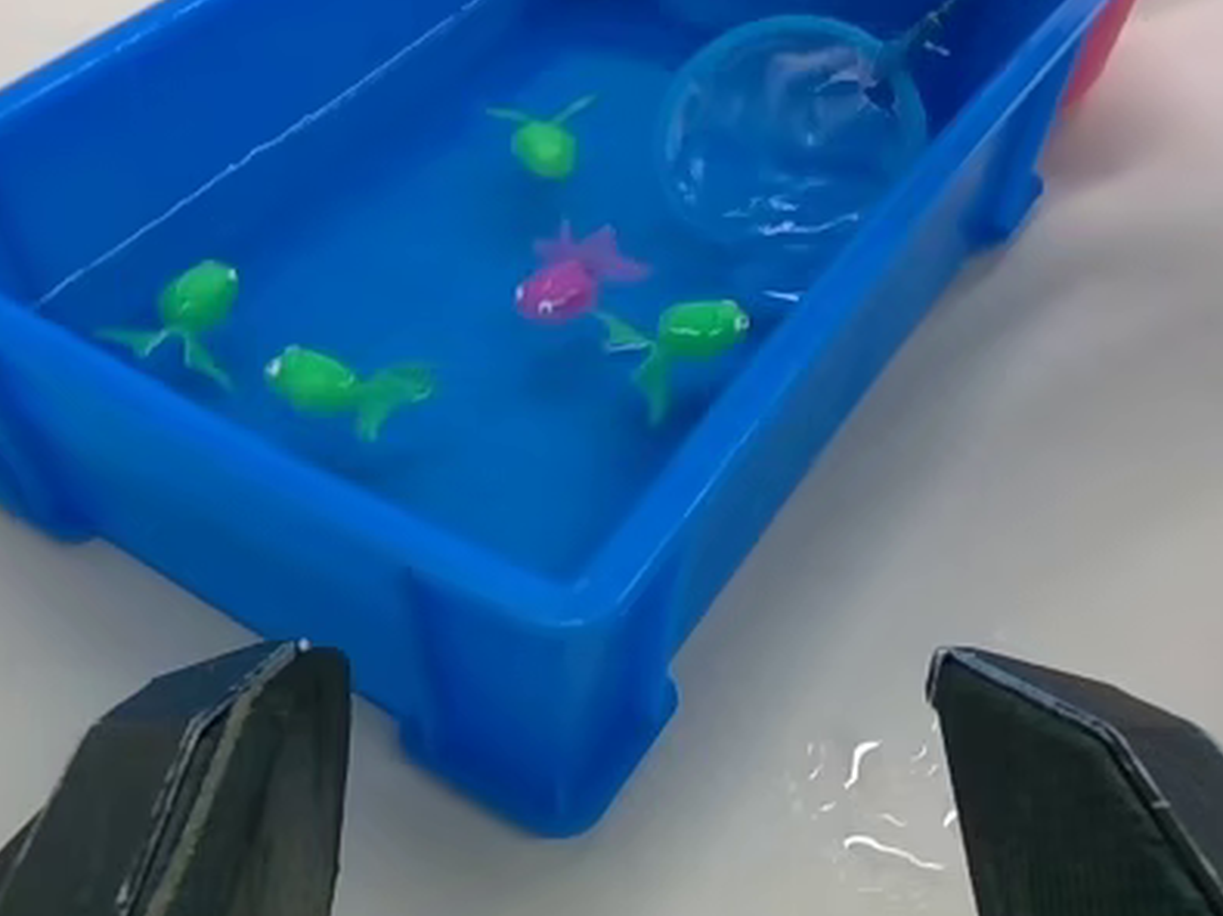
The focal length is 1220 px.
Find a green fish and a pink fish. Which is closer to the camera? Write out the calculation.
Green fish: pixel (304, 375), depth ≈ 25.7 cm
Pink fish: pixel (558, 292), depth ≈ 28.3 cm
Comparison: 25.7 < 28.3
Closer: green fish
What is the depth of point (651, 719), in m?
0.219
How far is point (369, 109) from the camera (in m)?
0.311
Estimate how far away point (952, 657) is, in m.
0.095
